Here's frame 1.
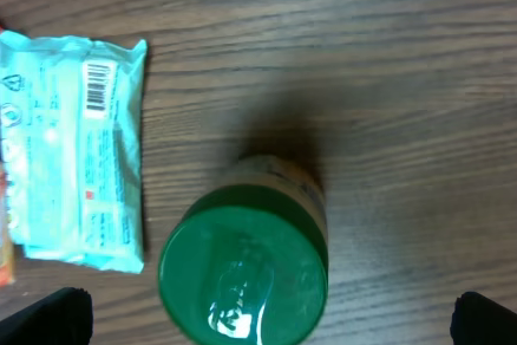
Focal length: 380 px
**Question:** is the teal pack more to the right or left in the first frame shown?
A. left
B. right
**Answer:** A

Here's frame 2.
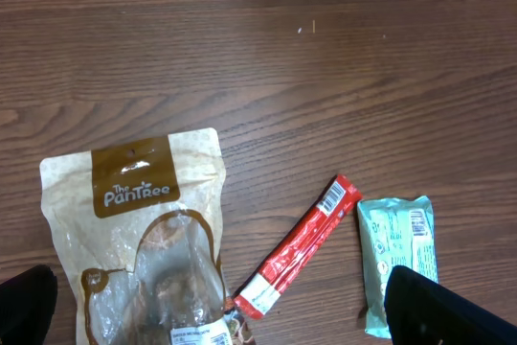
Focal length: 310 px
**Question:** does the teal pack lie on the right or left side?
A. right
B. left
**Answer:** A

